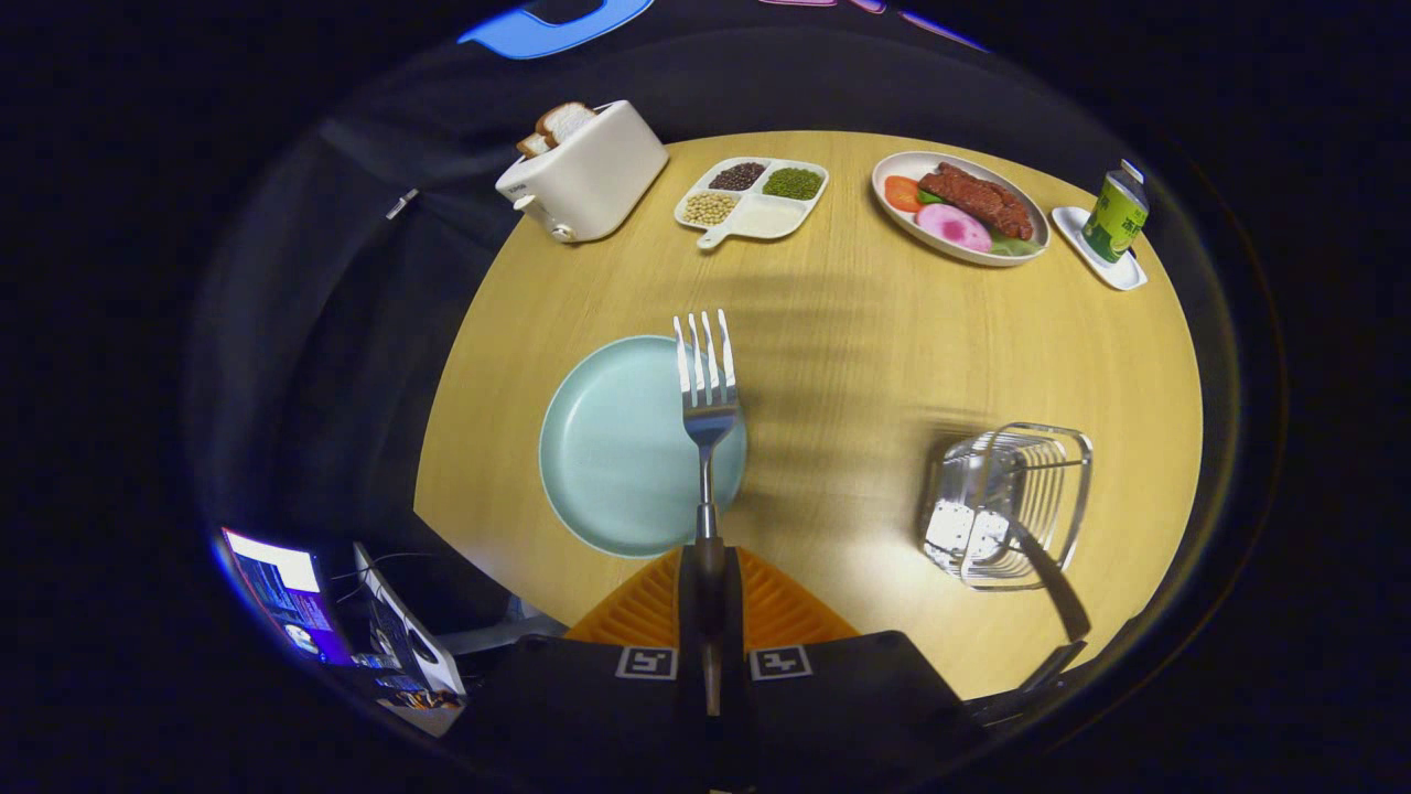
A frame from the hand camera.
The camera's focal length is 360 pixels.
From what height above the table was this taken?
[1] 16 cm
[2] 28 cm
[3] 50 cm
[2]
